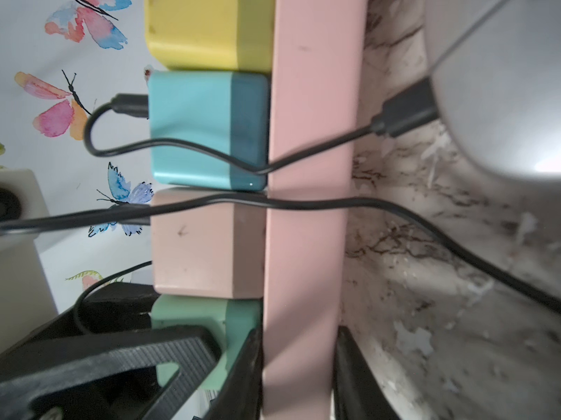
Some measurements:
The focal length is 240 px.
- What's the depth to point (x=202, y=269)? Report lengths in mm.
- 88 millimetres.
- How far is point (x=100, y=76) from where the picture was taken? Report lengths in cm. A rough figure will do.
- 46 centimetres.
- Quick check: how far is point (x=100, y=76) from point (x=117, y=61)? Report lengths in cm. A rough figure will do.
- 4 centimetres.
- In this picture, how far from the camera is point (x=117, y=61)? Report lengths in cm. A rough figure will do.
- 47 centimetres.
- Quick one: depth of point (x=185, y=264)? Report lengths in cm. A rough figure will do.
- 9 centimetres.
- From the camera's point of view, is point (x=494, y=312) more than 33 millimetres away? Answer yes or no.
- Yes.
